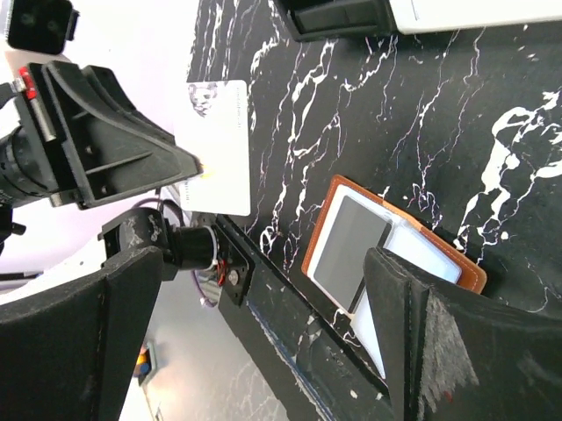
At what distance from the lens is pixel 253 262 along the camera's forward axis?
17.07 inches

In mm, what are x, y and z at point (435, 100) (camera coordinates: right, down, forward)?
(107, -79, 238)

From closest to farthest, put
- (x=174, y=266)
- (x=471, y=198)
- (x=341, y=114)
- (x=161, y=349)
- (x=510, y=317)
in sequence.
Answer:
(x=510, y=317) → (x=471, y=198) → (x=341, y=114) → (x=174, y=266) → (x=161, y=349)

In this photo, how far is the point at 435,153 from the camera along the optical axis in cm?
23.8

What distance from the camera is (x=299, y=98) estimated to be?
14.23 inches

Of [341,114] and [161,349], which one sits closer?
[341,114]

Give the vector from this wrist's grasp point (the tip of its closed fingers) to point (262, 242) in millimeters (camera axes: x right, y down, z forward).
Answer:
(-14, 17, 264)

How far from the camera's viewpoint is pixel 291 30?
1.014 feet

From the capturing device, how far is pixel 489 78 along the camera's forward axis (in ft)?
0.689

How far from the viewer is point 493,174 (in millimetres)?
207

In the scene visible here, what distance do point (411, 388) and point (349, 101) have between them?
0.254 m

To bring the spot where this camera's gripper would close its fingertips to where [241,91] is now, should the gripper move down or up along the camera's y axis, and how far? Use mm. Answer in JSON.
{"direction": "up", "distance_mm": 91}

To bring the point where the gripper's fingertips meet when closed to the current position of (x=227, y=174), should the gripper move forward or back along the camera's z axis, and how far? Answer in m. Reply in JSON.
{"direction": "forward", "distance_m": 0.077}

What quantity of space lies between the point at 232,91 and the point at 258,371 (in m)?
0.335

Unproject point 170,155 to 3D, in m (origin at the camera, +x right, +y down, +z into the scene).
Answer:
(-0.074, -0.039, 0.230)

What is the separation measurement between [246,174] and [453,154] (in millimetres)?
137

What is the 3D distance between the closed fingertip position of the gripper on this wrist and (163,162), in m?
0.121

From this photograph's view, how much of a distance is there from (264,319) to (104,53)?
20.01 inches

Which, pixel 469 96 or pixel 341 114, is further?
pixel 341 114

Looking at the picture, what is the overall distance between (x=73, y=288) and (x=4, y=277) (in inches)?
29.17

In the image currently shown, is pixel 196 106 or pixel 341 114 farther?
pixel 341 114

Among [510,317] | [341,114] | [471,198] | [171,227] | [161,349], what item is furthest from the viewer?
[161,349]

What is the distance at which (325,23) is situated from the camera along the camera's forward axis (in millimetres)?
277

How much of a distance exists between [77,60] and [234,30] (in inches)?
10.91

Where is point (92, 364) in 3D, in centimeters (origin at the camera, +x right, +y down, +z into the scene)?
(-5.0, 4.0, 9.0)

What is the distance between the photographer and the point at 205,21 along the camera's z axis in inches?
22.36

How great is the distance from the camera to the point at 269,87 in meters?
0.409
